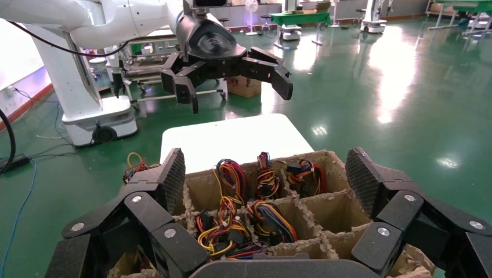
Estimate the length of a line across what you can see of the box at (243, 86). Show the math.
Physical size ~ 48.0 cm
Endpoints: (227, 82), (260, 90)
Apparent size = sqrt((260 - 227)**2 + (90 - 82)**2) = 34 px
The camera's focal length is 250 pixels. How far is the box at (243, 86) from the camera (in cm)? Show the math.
Distance = focal length * physical size / apparent size = 250 * 48.0 / 34 = 352.9 cm
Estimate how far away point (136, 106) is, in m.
3.221
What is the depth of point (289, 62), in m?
4.505
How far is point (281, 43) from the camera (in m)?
5.706
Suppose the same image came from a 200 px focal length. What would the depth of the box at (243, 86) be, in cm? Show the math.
Distance = focal length * physical size / apparent size = 200 * 48.0 / 34 = 282.4 cm
